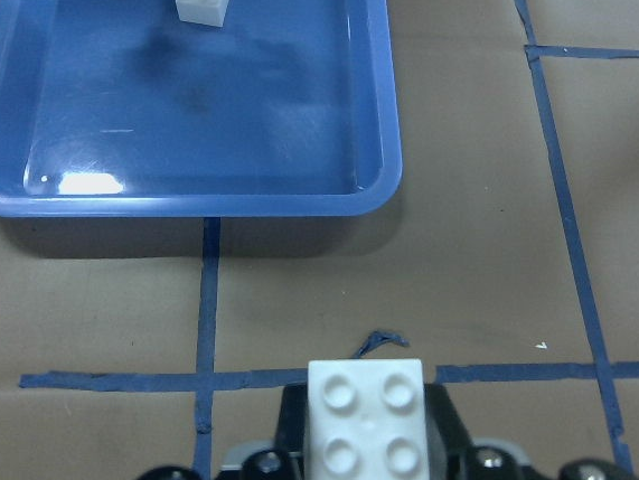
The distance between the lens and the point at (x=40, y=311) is 30.7 centimeters.
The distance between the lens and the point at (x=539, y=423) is 30.2 centimeters.
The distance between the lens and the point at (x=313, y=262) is 32.8 centimeters.
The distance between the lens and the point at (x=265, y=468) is 11.1 centimeters.
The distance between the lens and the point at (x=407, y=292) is 32.5 centimeters.
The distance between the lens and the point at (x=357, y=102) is 36.8 centimeters.
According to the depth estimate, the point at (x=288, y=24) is 39.4 centimeters from the camera.
